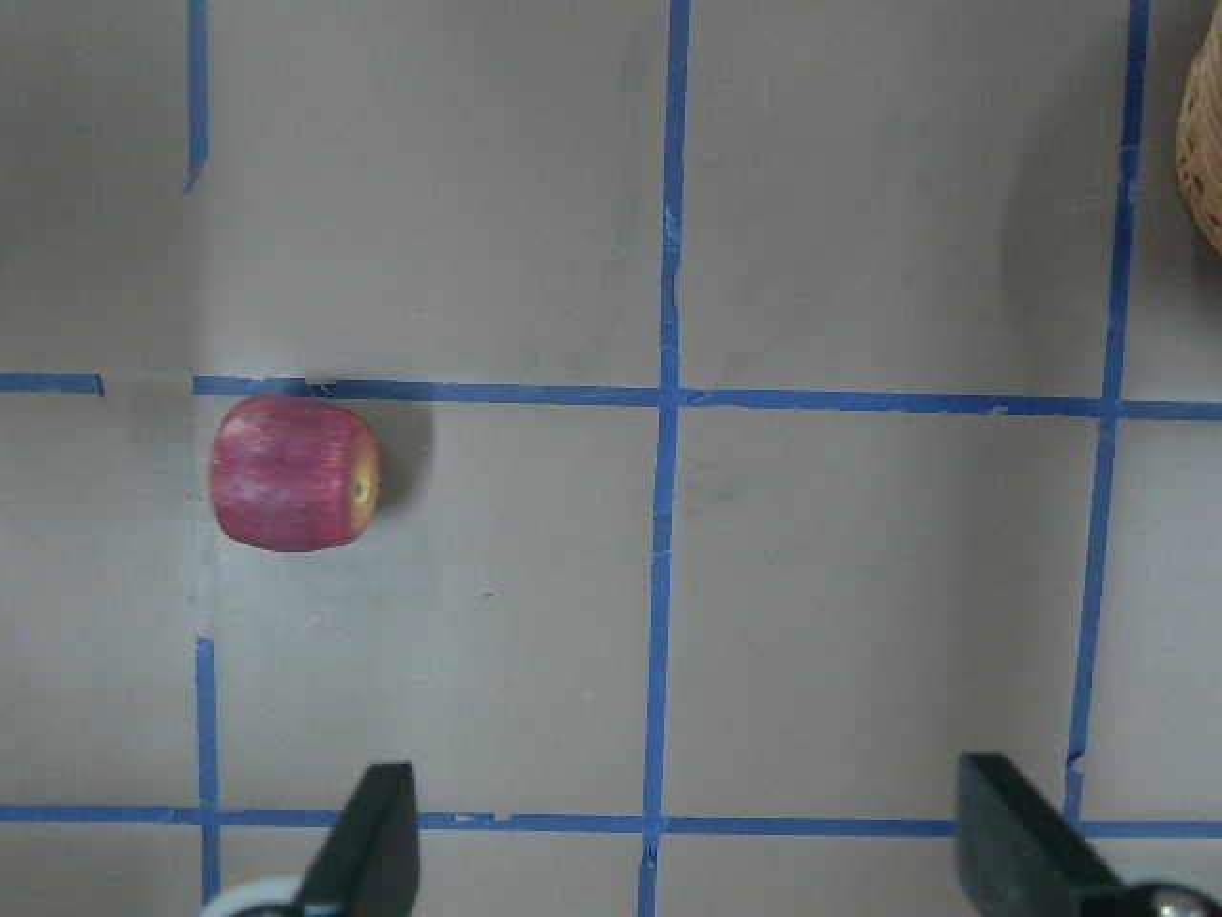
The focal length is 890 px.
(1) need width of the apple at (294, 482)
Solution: 8 centimeters.
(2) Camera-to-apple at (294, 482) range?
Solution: 40 centimeters.
